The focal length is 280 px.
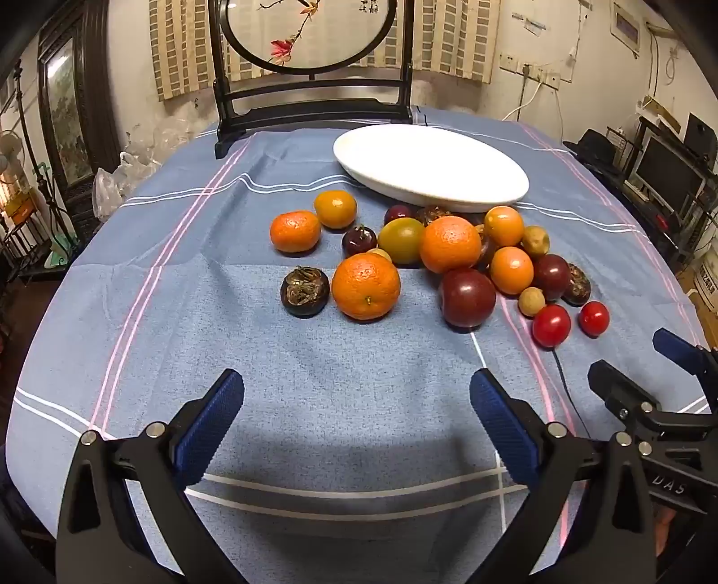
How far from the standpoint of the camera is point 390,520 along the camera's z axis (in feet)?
0.34

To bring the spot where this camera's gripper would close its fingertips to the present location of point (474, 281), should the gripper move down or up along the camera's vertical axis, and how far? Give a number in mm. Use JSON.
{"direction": "up", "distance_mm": 43}

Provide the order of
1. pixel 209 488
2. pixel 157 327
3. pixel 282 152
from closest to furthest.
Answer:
pixel 209 488, pixel 157 327, pixel 282 152

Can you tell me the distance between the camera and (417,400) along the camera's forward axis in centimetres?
14.9

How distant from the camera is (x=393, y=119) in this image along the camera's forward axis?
0.45 meters

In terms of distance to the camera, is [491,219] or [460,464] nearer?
[460,464]

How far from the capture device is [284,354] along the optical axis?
0.559 ft

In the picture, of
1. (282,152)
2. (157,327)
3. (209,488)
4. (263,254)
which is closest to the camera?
(209,488)

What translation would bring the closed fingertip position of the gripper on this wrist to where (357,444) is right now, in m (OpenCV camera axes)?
(0.001, 0.046, 0.003)

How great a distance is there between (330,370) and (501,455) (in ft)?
0.37

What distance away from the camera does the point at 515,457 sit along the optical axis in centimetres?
6.4

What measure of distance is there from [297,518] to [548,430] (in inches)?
4.83

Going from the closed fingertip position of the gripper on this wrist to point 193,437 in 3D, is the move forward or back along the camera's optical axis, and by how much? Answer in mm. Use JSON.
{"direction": "back", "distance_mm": 67}

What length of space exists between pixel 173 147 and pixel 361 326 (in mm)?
1187

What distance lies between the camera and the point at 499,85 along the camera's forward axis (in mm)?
827

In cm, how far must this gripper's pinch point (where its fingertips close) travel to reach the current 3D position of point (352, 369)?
3.5

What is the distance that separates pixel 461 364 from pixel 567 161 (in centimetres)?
59.8

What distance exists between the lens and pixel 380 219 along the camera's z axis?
26.2 centimetres

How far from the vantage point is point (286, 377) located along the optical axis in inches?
6.28

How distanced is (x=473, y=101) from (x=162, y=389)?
53.47 inches

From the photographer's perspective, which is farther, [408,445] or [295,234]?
[295,234]

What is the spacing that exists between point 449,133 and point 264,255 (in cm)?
36.2

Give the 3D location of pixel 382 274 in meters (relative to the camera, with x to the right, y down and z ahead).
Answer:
(0.016, -0.013, 0.168)

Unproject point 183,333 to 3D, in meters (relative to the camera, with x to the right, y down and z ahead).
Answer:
(-0.124, 0.028, 0.170)

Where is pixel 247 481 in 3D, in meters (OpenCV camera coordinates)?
(-0.059, 0.101, 0.116)

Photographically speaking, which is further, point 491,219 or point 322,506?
point 491,219

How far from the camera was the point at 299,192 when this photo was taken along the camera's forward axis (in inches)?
11.77
